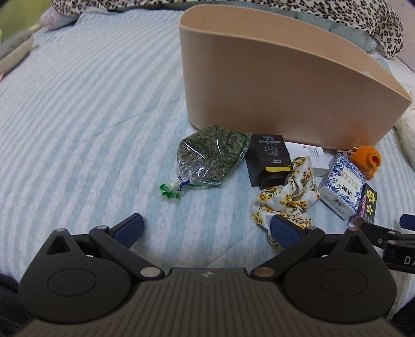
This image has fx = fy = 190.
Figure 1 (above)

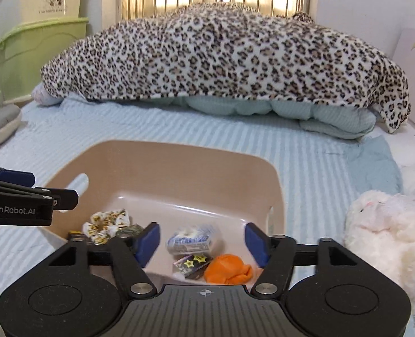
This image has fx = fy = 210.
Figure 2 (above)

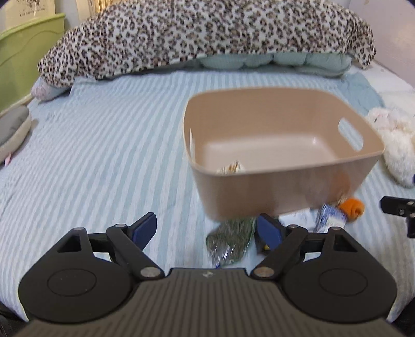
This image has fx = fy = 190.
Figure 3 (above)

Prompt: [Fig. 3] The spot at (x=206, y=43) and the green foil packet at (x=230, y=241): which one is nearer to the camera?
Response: the green foil packet at (x=230, y=241)

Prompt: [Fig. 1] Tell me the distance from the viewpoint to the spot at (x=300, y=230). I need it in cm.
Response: 9.9 centimeters

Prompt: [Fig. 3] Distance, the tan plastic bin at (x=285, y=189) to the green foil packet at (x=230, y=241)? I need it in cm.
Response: 9.1 centimeters

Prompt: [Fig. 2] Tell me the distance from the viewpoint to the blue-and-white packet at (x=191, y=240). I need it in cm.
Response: 26.0 centimeters

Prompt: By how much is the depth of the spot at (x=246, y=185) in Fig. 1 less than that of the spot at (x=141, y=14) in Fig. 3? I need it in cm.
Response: 34.5 centimeters

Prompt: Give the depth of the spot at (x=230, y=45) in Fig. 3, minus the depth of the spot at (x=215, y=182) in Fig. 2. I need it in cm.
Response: 25.8 centimeters

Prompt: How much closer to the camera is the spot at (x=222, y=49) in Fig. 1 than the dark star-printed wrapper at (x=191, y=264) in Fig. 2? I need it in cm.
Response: 11.8 centimeters

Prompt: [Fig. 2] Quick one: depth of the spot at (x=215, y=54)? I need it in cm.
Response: 56.8 centimeters

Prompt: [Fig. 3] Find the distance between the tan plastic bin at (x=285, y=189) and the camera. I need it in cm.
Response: 21.6 centimeters

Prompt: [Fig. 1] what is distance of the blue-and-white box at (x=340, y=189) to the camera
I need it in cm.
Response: 15.8 centimeters

